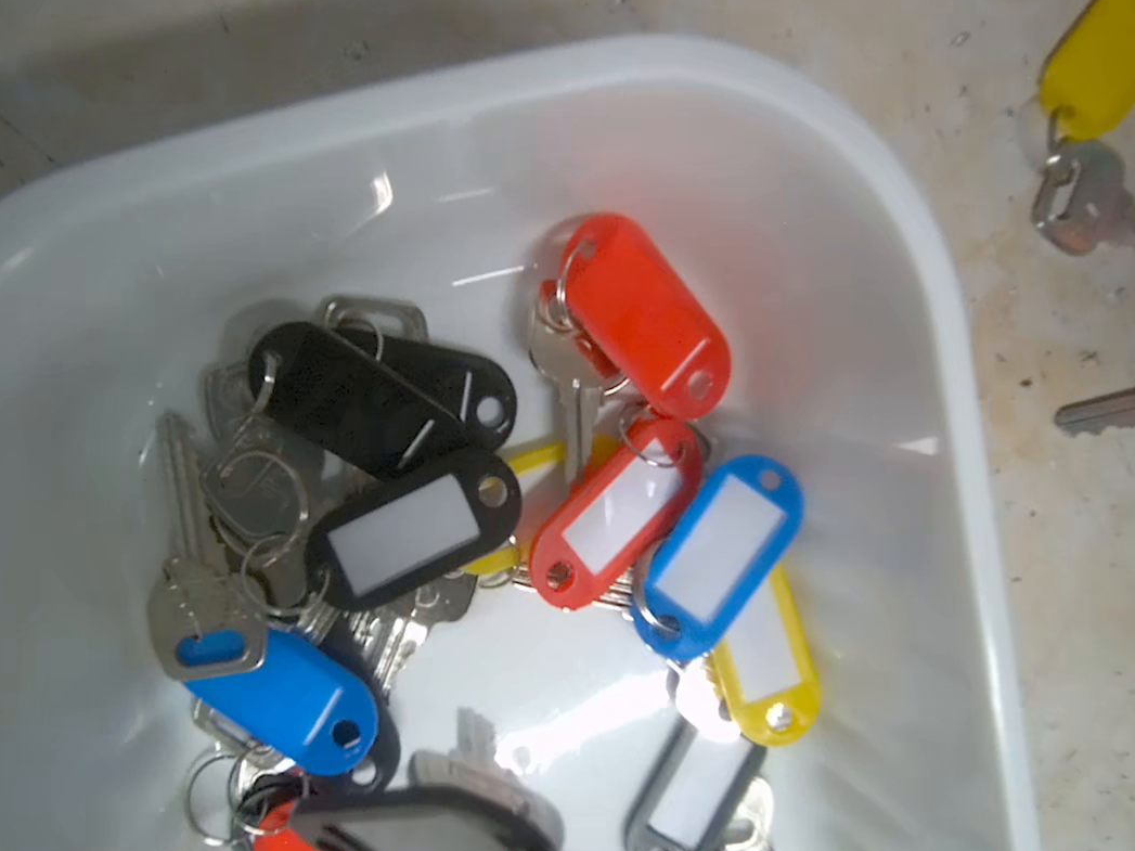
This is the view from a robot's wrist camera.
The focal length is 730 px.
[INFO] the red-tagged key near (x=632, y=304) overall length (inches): 1.8
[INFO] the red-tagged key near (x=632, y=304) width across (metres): 0.021
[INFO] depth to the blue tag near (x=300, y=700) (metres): 0.151
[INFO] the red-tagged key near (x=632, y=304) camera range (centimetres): 15.2
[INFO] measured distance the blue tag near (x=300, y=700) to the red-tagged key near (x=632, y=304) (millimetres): 104
